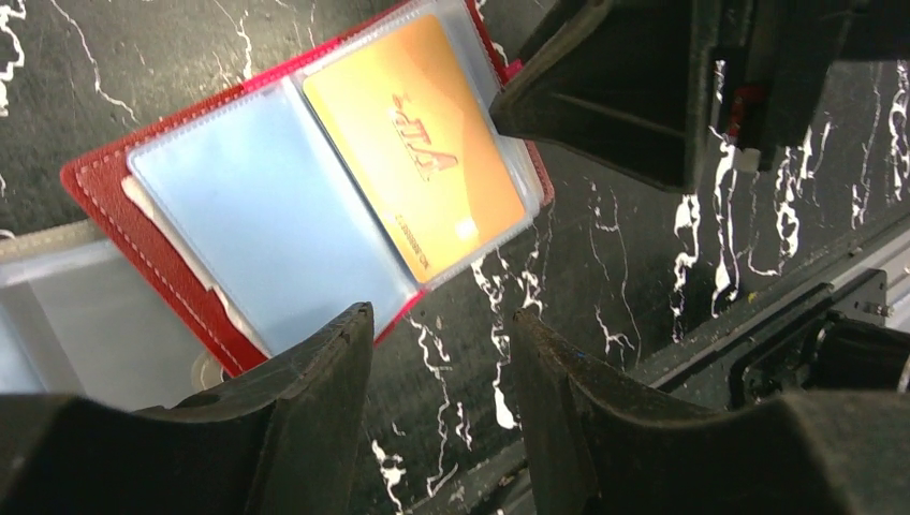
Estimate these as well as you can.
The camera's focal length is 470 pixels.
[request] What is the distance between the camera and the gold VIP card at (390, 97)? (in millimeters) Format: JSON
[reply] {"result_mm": 166}
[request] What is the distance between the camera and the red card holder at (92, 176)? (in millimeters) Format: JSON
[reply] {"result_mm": 121}
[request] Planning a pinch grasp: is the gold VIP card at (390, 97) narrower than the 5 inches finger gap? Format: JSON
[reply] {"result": true}
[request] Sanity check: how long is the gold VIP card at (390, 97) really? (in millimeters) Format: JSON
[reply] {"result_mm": 85}
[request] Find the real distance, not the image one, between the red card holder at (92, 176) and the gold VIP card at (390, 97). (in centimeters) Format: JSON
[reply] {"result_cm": 9.3}
